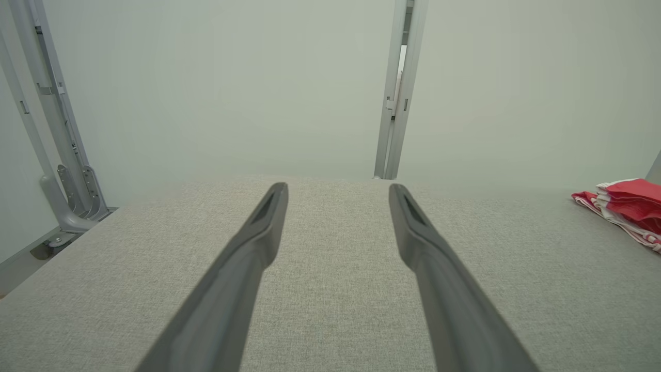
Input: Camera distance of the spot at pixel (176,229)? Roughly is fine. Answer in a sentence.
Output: Its depth is about 35 cm.
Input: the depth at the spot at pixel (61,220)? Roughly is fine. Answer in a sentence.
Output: I'd say 78 cm.
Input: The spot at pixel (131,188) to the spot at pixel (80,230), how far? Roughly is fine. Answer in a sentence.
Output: I get 20 cm.
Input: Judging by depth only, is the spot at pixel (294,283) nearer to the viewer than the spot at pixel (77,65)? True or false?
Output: true
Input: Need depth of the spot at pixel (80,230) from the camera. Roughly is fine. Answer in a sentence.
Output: I'd estimate 80 cm.
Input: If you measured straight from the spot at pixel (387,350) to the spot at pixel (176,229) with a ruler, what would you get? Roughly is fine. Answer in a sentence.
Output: It's about 31 cm.
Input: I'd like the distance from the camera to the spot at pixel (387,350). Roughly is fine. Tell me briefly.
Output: Around 22 cm.
